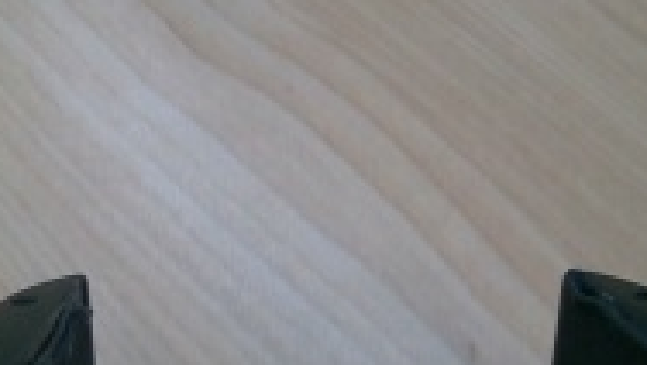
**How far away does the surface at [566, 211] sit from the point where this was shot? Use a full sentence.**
The distance from the camera to the surface at [566, 211] is 7 in.

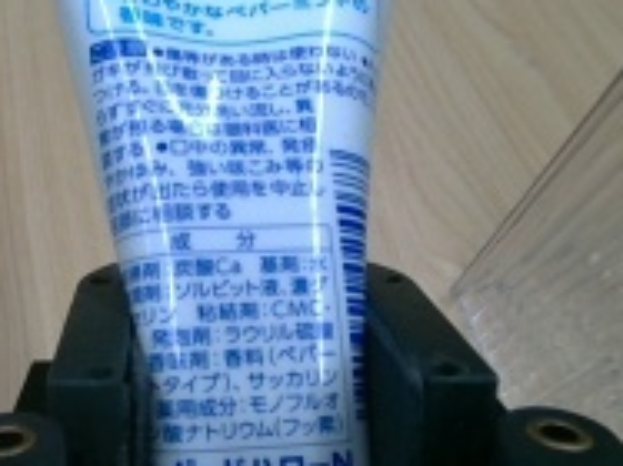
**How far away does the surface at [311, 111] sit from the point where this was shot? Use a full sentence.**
The distance from the camera to the surface at [311, 111] is 4 in.

